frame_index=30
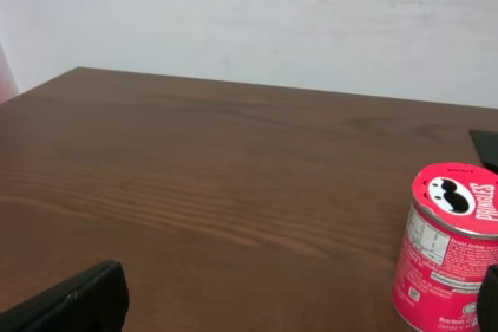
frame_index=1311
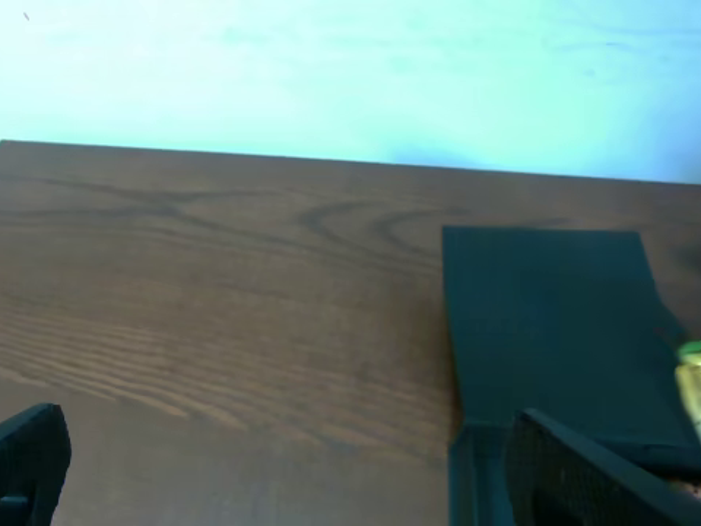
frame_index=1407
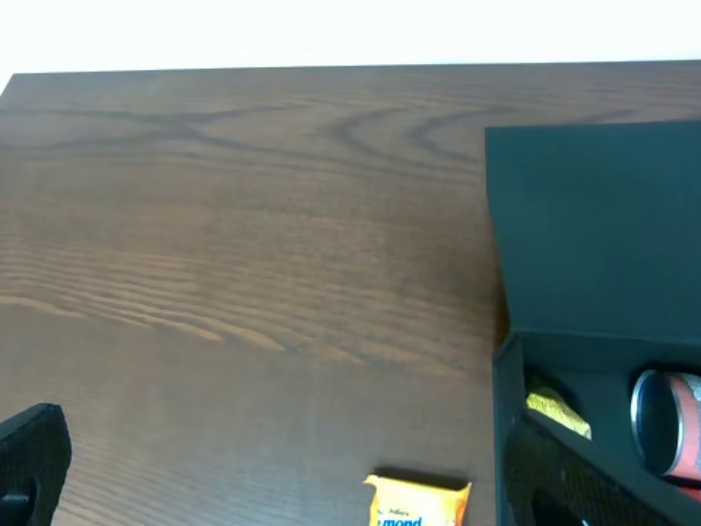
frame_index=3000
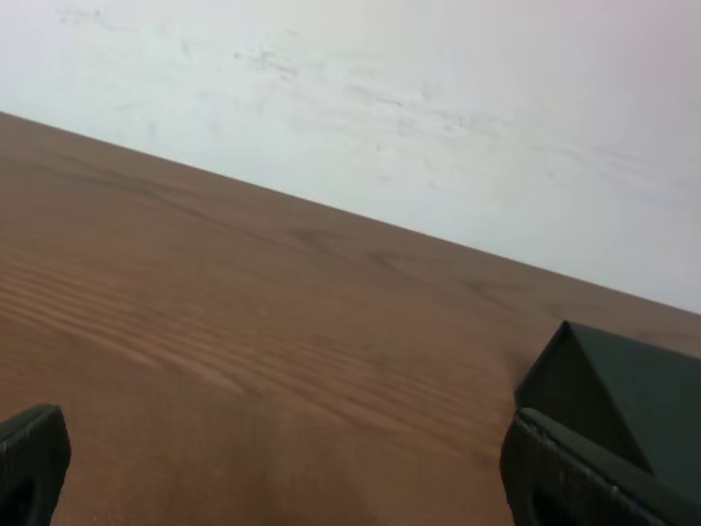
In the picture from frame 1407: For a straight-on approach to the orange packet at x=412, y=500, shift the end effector 94 mm to the right and 230 mm down.
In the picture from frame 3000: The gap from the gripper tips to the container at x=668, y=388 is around 325 mm.
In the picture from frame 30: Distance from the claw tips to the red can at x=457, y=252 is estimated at 162 mm.
